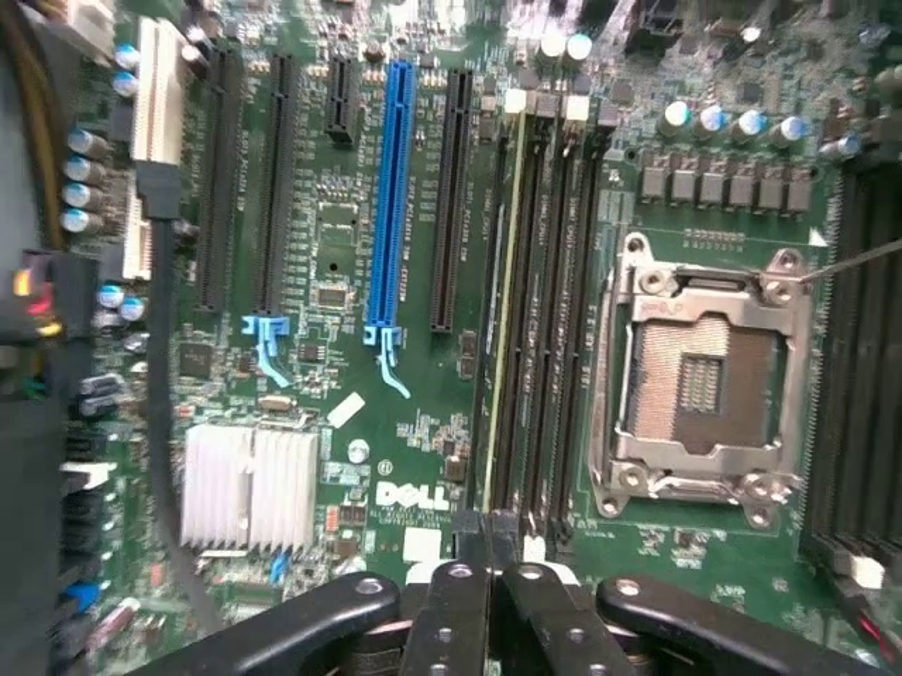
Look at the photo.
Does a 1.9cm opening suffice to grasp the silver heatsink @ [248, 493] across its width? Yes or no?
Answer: no
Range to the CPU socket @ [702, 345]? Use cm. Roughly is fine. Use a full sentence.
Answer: From where the picture was taken, the CPU socket @ [702, 345] is about 20cm away.
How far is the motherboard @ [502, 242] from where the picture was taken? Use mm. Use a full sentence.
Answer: The estimated depth of the motherboard @ [502, 242] from the camera is 197mm.
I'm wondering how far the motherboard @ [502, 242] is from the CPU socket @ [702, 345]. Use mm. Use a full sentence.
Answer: In the real scene, the CPU socket @ [702, 345] and the motherboard @ [502, 242] are separated by 81mm, point to point.
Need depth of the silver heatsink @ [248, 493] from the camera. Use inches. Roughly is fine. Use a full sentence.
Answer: Measured from the camera, the silver heatsink @ [248, 493] is 8in away.
